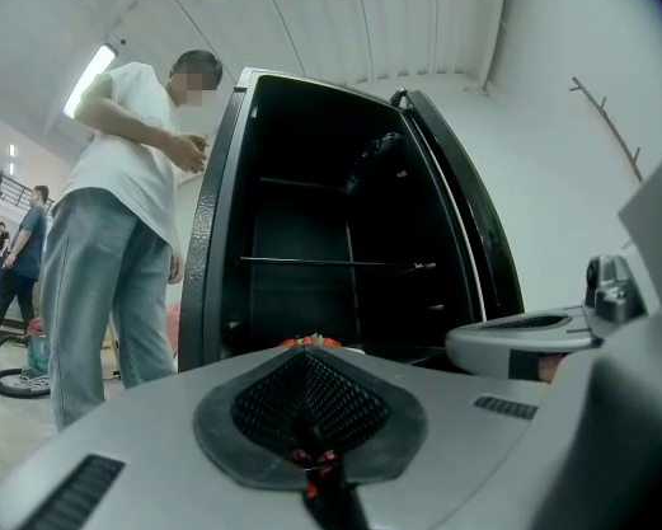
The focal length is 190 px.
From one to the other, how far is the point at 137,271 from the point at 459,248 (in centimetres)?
64.2

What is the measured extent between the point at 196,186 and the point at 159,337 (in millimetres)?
2557

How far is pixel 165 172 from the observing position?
1.165 feet

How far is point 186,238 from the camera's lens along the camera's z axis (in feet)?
6.261

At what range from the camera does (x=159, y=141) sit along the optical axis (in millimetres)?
300

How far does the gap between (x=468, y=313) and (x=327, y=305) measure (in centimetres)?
31.6

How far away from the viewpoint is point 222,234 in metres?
0.151

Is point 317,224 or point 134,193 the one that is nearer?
point 134,193

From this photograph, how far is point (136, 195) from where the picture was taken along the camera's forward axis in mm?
267

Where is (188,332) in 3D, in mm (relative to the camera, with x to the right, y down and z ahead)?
(-107, 54, 121)

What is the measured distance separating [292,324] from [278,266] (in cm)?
14.7

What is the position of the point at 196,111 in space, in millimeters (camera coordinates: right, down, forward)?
(-1488, -1768, 1479)

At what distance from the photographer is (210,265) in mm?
140

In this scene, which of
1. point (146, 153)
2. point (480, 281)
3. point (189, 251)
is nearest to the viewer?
point (189, 251)

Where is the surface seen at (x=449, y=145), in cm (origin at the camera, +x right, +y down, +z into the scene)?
(21.7, -20.6, 28.7)

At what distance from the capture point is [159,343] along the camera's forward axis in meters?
0.340

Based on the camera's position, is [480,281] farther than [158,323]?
No

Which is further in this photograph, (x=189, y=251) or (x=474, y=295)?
(x=474, y=295)

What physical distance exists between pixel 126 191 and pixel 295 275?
427 mm

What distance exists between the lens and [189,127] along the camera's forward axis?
165.1 cm

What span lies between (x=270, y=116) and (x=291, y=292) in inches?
16.13

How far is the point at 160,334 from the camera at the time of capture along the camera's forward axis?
347 mm

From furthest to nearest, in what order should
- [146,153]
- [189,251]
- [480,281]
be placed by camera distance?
[146,153], [480,281], [189,251]
